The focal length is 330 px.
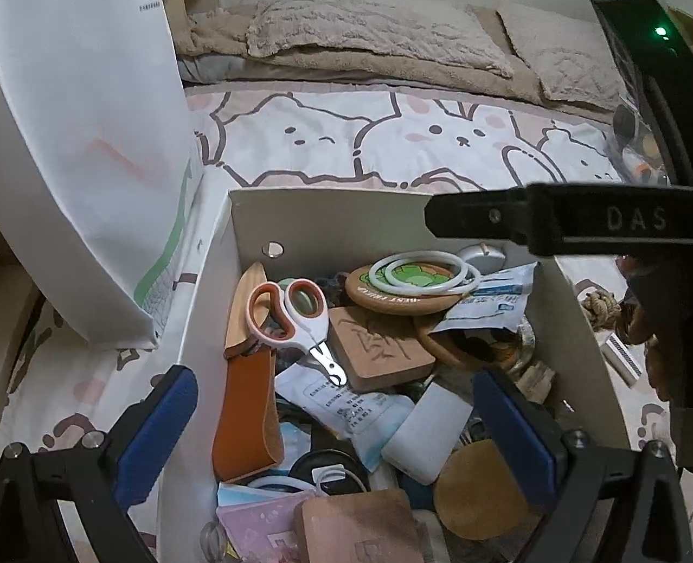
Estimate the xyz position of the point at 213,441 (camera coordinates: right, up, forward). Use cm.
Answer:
(-8.6, -10.6, 18.9)

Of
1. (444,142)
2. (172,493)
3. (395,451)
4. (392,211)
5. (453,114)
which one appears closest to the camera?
(172,493)

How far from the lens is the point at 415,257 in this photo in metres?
0.311

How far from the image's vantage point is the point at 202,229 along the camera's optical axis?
0.353m

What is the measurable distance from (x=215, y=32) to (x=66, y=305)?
0.741 m

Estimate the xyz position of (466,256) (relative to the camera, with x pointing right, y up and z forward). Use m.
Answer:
(0.114, 0.024, 0.305)

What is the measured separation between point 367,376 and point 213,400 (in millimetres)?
104

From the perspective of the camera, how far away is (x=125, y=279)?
0.220 meters

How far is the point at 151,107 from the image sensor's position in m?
0.214

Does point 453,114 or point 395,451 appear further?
point 453,114

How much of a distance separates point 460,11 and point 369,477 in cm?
115.5

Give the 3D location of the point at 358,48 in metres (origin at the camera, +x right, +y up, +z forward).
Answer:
(0.034, 0.530, 0.628)

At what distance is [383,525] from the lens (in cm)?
14.1

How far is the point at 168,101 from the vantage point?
24.5 centimetres

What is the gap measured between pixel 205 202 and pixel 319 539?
0.380 metres

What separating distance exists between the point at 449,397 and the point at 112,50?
1.144 feet

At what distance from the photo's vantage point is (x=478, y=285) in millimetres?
260

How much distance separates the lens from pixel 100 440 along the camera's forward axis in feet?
0.208

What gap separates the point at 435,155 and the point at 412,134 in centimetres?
7.2

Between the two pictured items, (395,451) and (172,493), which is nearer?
(172,493)

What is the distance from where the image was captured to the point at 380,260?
30.1 centimetres

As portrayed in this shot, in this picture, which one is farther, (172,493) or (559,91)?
(559,91)

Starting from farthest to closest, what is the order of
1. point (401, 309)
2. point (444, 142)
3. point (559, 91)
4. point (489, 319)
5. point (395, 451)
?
point (559, 91) → point (444, 142) → point (401, 309) → point (489, 319) → point (395, 451)
